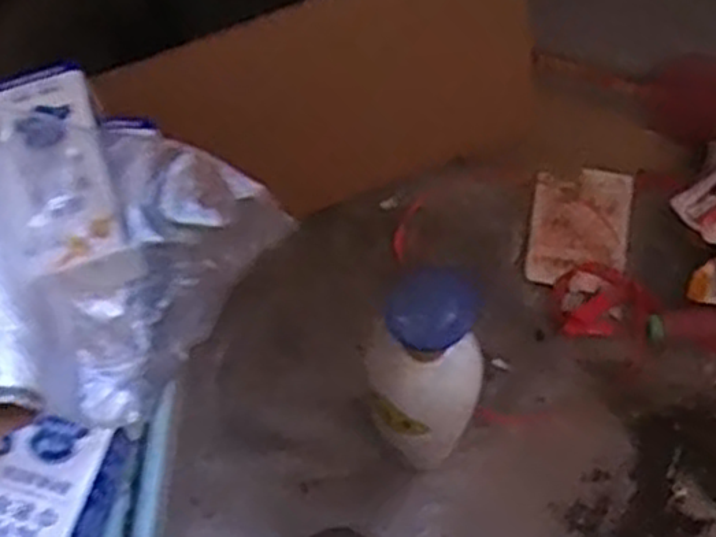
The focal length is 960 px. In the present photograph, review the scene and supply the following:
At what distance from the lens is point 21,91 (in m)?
0.553

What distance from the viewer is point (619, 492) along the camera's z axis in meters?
0.753

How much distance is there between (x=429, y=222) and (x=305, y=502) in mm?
266

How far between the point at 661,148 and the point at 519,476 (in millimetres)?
339

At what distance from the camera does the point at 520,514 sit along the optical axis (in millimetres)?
748

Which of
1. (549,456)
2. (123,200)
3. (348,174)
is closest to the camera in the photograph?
(123,200)

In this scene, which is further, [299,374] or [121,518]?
[299,374]

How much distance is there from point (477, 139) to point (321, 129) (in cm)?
14.5

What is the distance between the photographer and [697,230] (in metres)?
0.818

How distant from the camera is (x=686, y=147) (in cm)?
87.1

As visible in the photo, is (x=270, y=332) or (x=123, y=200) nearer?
(x=123, y=200)

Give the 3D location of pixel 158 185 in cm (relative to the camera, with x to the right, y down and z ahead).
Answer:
(-11.0, -4.6, 53.4)

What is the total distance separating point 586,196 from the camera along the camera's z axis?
87.5 cm

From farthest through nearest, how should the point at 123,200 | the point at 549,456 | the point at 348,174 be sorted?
the point at 348,174
the point at 549,456
the point at 123,200

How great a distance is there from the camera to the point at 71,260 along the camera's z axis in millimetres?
517

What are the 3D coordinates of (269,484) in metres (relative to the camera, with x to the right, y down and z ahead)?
(-0.070, 0.170, 0.759)

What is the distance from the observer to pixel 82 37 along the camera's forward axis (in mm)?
819

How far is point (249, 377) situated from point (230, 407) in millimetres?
31

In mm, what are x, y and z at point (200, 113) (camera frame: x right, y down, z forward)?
(-122, -121, 752)

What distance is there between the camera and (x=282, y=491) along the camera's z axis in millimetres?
757

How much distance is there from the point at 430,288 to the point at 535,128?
39.9 centimetres

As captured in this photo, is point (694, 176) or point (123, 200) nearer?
point (123, 200)

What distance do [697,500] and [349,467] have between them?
27.7 cm
